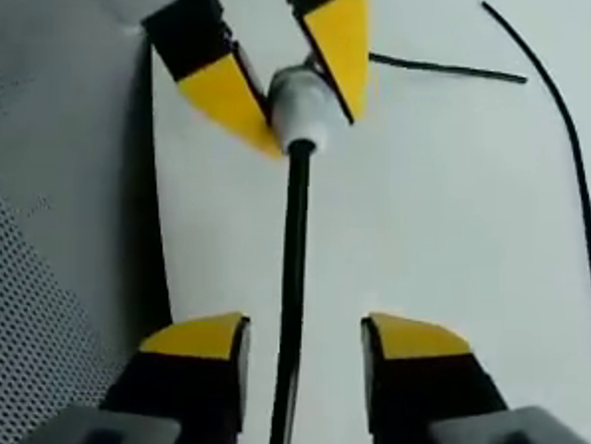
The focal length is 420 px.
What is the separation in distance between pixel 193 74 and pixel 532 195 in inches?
10.76

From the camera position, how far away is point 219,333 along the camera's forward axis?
10.5 cm

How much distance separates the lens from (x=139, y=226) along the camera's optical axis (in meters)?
0.250

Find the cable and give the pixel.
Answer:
[294,252]

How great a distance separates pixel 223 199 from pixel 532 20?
43.0cm

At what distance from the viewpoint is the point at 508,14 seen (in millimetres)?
401

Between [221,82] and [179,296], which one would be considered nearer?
[221,82]

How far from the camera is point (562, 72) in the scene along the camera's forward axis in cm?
36.9

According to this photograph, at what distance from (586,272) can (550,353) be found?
77 mm

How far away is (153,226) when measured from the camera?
0.257 m

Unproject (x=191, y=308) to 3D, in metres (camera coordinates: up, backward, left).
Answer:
(-0.048, -0.219, 0.056)

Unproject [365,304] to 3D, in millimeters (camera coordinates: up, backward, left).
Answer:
(-48, -236, -39)

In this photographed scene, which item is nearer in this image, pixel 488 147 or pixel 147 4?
pixel 147 4

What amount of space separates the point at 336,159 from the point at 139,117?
0.144 meters

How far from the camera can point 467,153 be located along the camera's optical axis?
0.969ft

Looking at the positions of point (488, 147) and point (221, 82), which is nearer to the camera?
point (221, 82)

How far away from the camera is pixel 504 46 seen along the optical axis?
36.8 centimetres

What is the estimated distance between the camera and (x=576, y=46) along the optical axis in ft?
1.324
